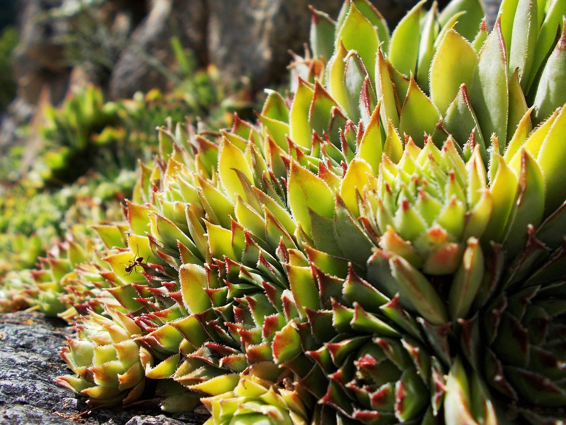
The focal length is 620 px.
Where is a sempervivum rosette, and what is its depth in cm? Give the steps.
Location: (105, 360)
Edge pixels: (106, 309), (107, 405)
Size in pixels = sqrt((107 - 106)^2 + (405 - 309)^2) = 96 px
Physical size: about 2.9 cm
Depth = focal length * physical size / size in pixels = 620 * 2.9 / 96 = 18.7 cm
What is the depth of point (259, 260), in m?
0.172
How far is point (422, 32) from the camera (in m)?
0.205
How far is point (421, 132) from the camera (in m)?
0.181
